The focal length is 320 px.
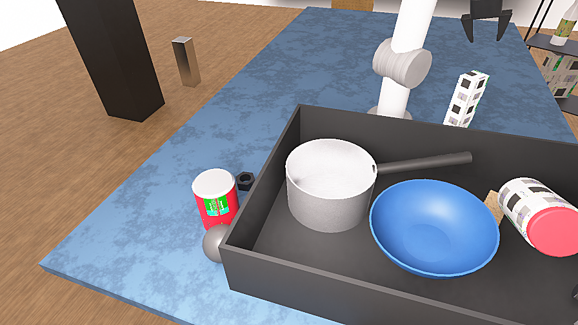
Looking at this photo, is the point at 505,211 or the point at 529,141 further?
the point at 529,141

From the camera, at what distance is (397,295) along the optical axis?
0.39m

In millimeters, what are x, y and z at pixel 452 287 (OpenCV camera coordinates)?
(263, 202, 514)

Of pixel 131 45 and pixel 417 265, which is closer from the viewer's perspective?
pixel 417 265

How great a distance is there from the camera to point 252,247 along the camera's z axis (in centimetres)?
57.4

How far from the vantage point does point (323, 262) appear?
552mm

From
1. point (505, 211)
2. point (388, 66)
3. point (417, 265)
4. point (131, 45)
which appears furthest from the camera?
point (131, 45)

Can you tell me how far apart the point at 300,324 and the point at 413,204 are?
0.869 ft

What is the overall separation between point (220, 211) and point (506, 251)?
1.663 ft

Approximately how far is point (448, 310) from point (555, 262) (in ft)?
1.04

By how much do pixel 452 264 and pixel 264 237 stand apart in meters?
0.31

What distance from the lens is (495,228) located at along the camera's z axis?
44.3 centimetres

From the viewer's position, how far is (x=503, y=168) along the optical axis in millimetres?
670

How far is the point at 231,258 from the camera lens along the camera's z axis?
17.86 inches

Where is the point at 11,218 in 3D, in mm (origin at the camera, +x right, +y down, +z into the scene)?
(-1571, 319, 1808)

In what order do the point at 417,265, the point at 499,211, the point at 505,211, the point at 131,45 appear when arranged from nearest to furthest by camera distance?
1. the point at 417,265
2. the point at 505,211
3. the point at 499,211
4. the point at 131,45

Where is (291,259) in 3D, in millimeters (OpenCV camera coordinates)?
(5, 170, 558)

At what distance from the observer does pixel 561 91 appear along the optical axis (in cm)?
165.6

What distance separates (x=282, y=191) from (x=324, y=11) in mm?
1294

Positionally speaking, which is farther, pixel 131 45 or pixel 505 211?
pixel 131 45

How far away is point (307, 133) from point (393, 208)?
0.999ft

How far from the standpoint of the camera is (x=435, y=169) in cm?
72.3

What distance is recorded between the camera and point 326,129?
0.74m
